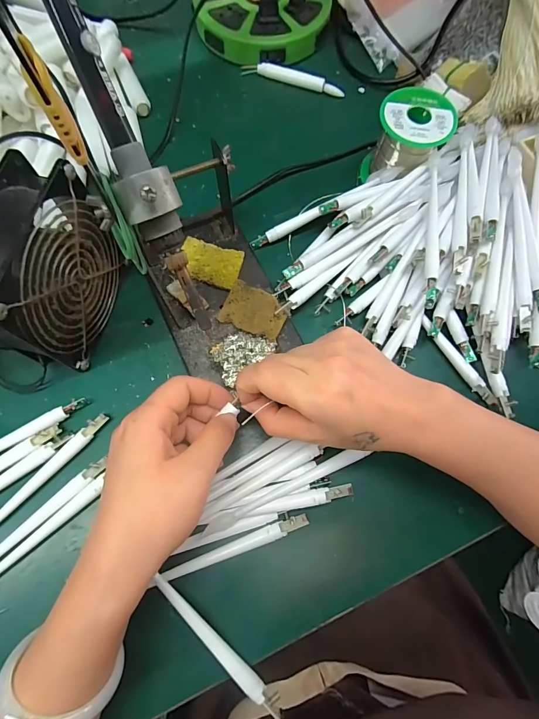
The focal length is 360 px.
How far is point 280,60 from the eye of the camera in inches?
15.82

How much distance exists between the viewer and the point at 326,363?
0.209 metres

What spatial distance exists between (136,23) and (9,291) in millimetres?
414

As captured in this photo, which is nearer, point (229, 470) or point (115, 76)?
point (229, 470)

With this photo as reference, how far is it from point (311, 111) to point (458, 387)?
0.334 metres

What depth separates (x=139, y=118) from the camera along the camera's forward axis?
0.383m

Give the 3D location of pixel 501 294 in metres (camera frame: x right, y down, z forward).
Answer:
(0.195, -0.055, 0.301)

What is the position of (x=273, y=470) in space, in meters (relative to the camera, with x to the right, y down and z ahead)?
(0.003, 0.084, 0.273)

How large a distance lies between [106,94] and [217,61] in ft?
1.079

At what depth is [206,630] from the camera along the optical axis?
245mm

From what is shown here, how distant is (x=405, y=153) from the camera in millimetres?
335

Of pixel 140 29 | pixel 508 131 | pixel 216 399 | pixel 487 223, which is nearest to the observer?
pixel 216 399

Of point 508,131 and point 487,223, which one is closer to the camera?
point 487,223

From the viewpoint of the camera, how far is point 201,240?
335 mm

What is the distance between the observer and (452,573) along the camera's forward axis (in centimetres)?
43.3

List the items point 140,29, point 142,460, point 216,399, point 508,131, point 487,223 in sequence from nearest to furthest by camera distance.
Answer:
point 142,460, point 216,399, point 487,223, point 508,131, point 140,29

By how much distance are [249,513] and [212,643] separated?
0.086 m

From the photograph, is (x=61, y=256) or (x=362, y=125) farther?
(x=362, y=125)

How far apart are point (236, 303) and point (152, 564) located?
204mm

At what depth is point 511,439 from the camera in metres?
0.245

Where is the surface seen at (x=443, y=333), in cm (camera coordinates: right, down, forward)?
(15.7, -2.3, 32.4)

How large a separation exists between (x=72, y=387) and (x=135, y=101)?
0.307 m

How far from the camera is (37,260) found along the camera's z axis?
8.83 inches
